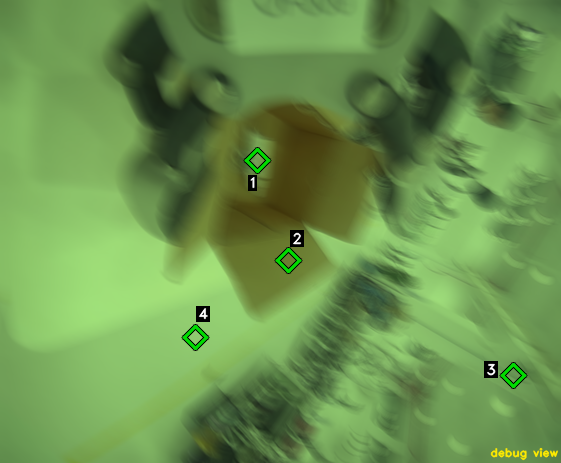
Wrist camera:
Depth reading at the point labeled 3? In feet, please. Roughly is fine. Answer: ~16 feet
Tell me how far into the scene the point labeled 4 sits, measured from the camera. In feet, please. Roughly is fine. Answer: ~5 feet
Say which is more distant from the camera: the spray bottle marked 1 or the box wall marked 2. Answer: The spray bottle
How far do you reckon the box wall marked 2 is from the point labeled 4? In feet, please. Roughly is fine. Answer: ~5 feet
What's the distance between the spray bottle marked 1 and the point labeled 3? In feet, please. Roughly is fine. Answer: ~27 feet
